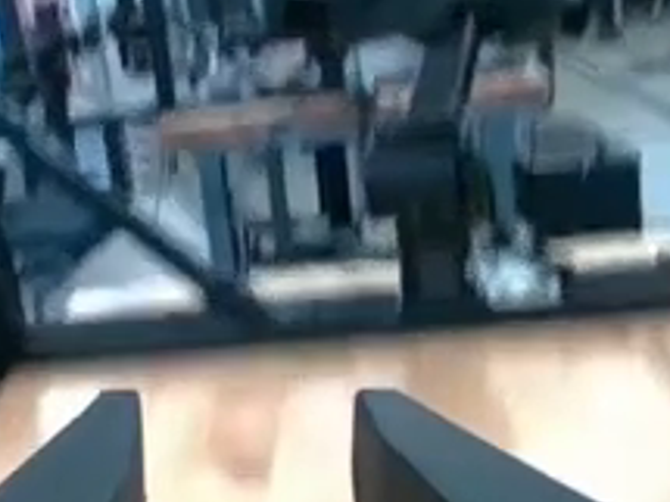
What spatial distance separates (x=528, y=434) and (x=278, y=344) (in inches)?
9.63

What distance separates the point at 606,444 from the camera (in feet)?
1.98

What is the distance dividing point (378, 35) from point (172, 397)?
0.31 m

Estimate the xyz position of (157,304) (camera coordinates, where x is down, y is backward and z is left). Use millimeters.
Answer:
(45, -857, 152)

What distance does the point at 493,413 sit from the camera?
0.65 metres

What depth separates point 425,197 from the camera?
76.6 centimetres

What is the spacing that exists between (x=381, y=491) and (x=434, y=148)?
0.66 meters

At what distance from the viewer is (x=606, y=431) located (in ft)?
2.02

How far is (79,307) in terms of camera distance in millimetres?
870

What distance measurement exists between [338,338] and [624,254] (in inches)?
9.02

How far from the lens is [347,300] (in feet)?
2.71

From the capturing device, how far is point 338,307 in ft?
2.69

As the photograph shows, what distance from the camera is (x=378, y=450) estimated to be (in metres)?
0.10

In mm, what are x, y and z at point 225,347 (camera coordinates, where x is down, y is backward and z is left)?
(77, -814, 89)

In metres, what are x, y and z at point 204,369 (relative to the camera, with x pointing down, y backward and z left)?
(0.091, -0.779, 0.102)

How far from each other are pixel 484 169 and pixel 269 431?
9.79 inches

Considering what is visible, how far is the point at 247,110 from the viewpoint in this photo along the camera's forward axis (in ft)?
6.88
